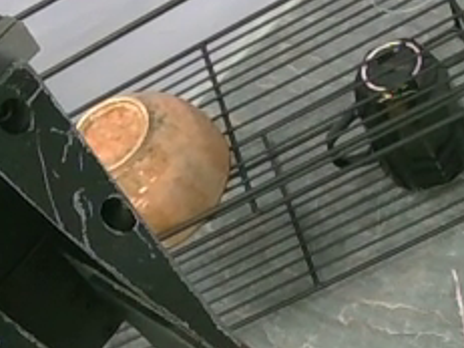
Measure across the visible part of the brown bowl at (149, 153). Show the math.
Real span ≈ 10.4 cm
Edges: (124, 95), (207, 213)
Span in the image = √((207 - 124)² + (213 - 95)²) = 144 px
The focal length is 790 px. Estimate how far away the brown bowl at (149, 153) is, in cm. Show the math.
Depth = focal length × real span / span in the image = 790 × 10.4 / 144 = 57.1 cm
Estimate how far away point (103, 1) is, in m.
0.78
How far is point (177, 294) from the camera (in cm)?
19.3
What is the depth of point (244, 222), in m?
0.70
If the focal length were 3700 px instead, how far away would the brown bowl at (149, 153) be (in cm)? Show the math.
Depth = focal length × real span / span in the image = 3700 × 10.4 / 144 = 267.2 cm
